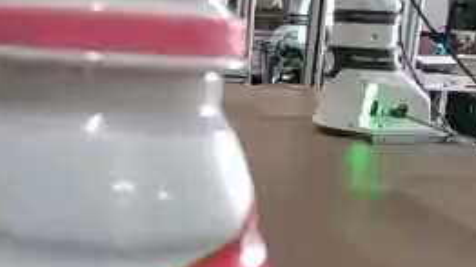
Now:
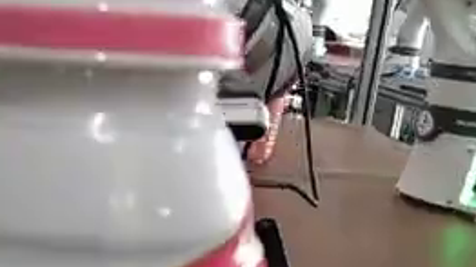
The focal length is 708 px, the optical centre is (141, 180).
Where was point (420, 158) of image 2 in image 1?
[328, 93]
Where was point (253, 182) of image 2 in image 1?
hidden
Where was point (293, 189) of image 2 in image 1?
hidden
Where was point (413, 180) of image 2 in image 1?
[323, 112]
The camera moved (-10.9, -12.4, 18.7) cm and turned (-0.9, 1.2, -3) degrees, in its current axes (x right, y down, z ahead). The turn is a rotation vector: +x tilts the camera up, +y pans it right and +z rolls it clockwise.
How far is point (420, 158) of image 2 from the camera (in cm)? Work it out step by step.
In image 1: (328, 93)
Lens distortion: small
Without the rotation = (328, 93) rotated by (0.9, -1.2, 3) degrees = (317, 92)
Disparity in x = 317 - 420 = -103 px
Pixels from centre = 317 - 141 = 176 px
Depth = (focal length × move right - pixels from centre × move ahead) / disparity = (708 × (-10.9) - 176 × 18.7) / (-103) = (-7717.2 - 3291.2) / (-103) = -11008.4 / (-103) = 106.9 cm
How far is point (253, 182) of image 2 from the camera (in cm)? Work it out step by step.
In image 1: hidden, so can't triangulate
Depth by eye ≈ 105.6 cm
